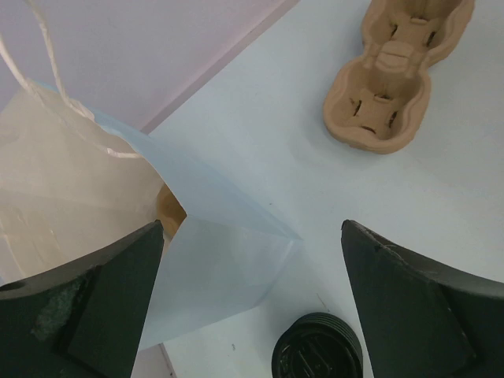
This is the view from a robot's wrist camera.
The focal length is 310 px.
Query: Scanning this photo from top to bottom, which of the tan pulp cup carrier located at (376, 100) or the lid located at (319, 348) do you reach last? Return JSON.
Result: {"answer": "the lid"}
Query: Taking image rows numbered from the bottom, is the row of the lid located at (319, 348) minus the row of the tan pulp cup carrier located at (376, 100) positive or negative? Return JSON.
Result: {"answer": "negative"}
